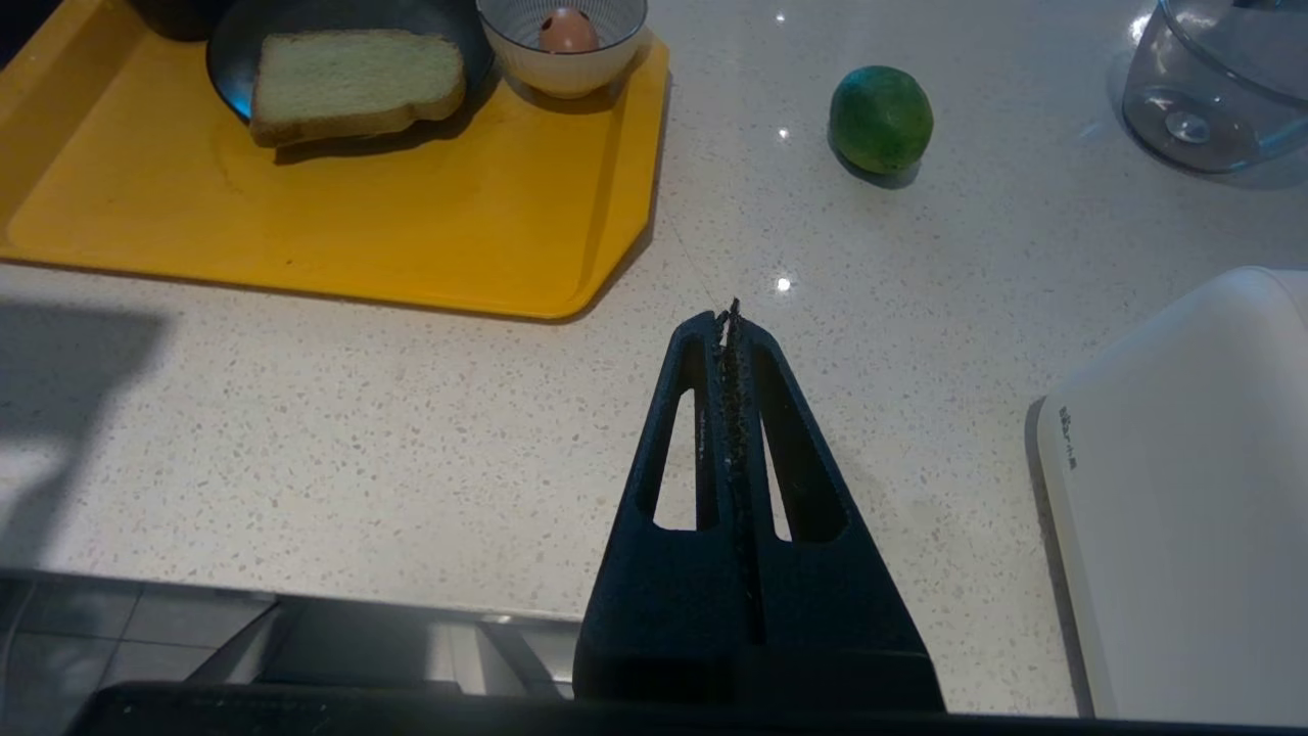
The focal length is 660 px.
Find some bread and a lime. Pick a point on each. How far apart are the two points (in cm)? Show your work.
Bread: pixel (347, 83), depth ≈ 43.3 cm
Lime: pixel (883, 121), depth ≈ 42.9 cm
Gap across the image ≈ 35.2 cm
Depth gap = 43.3 - 42.9 = 0.4 cm
Total distance = sqrt(gap across the image^2 + depth gap^2) = sqrt(35.2^2 + 0.4^2) = 35.2 cm
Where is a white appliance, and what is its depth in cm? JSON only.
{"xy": [1173, 425], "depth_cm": 27.5}
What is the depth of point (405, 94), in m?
0.43
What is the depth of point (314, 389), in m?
0.37
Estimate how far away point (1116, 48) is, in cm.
55.3
